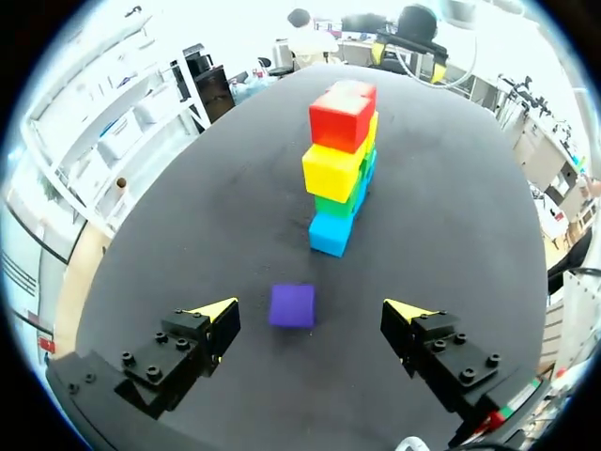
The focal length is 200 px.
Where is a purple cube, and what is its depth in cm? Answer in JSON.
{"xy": [292, 304], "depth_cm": 13.1}
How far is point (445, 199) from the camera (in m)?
0.202
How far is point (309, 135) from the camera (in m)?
0.280
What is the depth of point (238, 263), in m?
0.182
